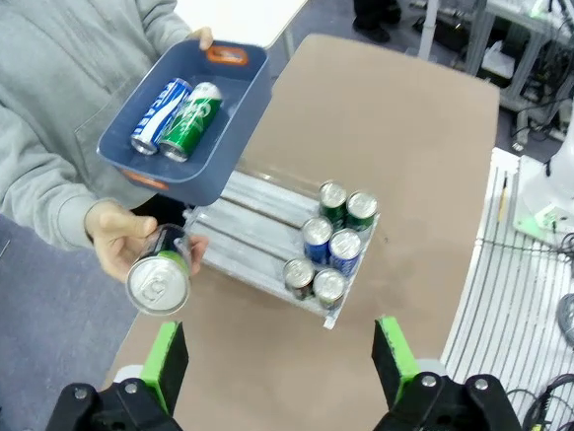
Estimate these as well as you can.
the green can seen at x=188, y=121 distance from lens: 522 mm
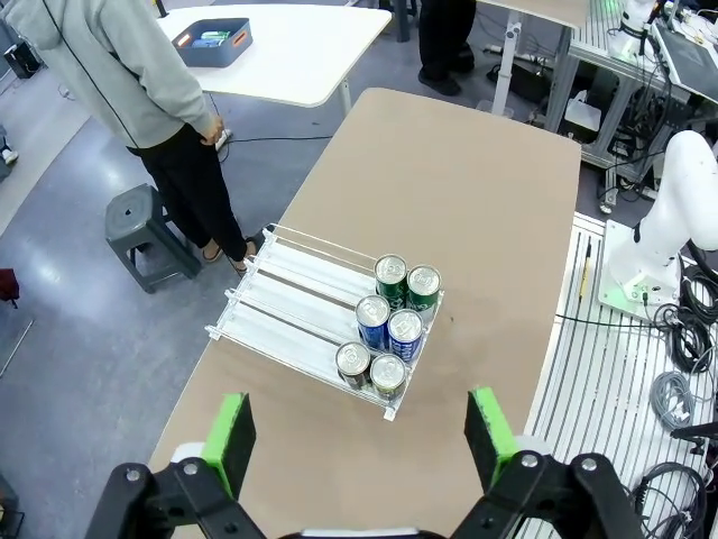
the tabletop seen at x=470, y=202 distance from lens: 833 mm
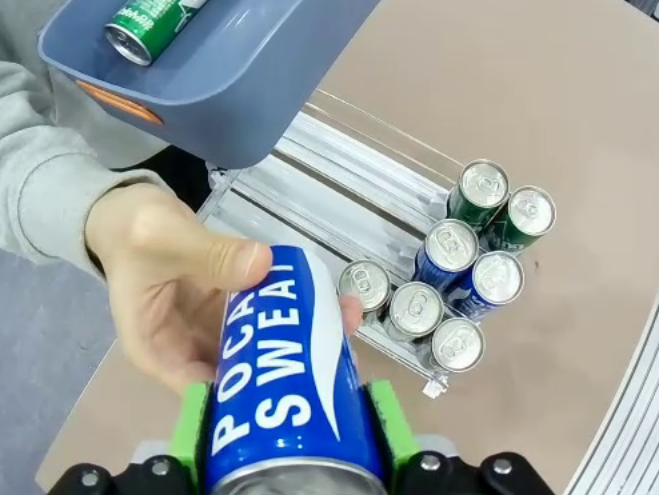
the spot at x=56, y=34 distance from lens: 307 mm
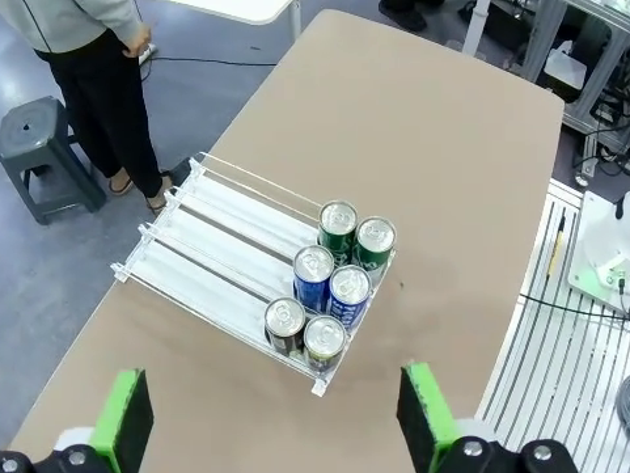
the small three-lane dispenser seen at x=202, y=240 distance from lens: 751 mm
